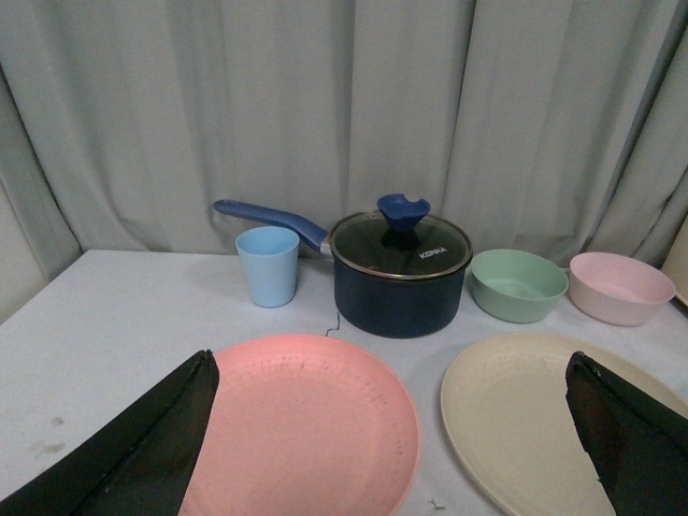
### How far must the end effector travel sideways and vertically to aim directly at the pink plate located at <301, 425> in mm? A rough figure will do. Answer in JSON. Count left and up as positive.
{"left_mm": 47, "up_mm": -254}

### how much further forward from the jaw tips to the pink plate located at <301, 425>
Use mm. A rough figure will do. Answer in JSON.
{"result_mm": 188}

